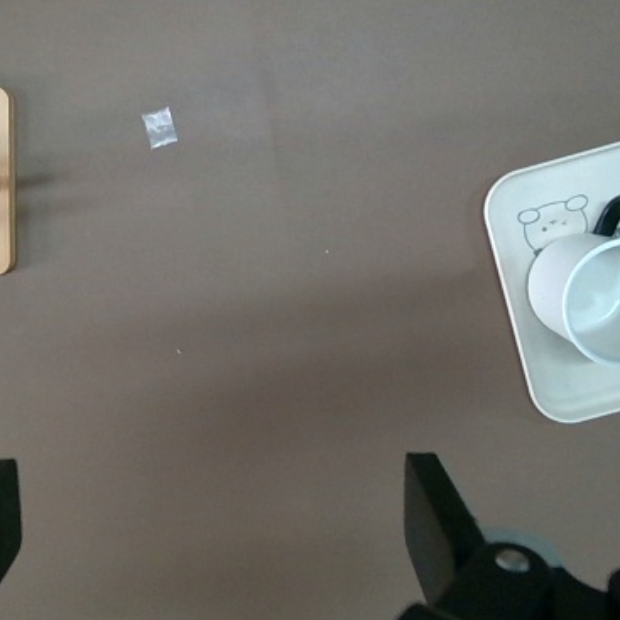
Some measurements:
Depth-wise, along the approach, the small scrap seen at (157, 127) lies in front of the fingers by 39.9 cm.
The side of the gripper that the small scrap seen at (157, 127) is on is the left.
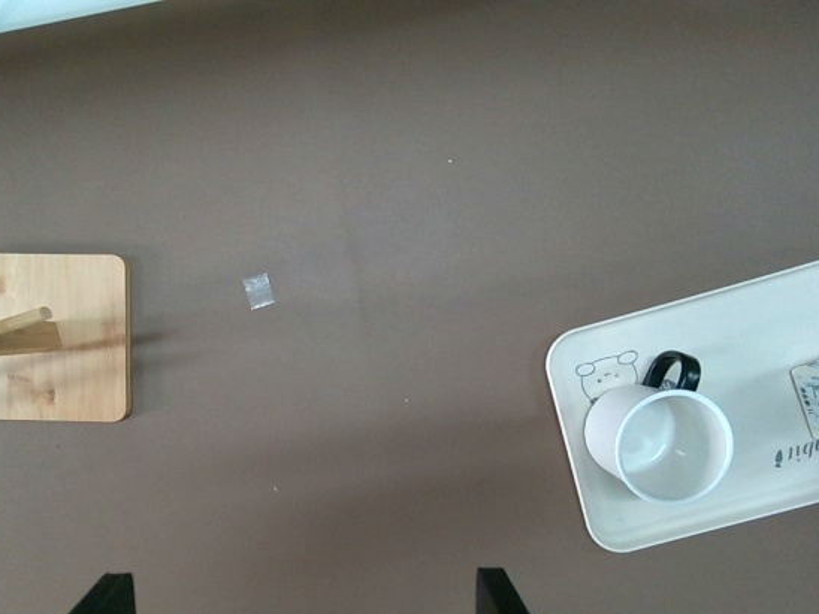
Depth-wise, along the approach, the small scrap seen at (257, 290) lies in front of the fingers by 39.8 cm.
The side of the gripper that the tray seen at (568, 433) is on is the right.
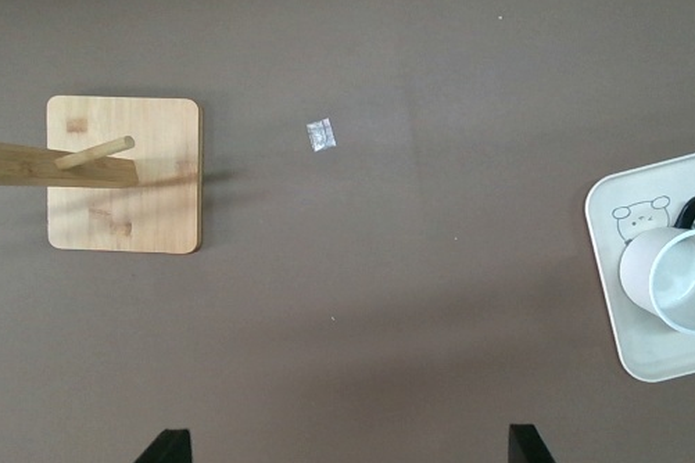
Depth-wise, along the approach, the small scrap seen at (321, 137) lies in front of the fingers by 40.3 cm.
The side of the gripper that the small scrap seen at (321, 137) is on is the left.
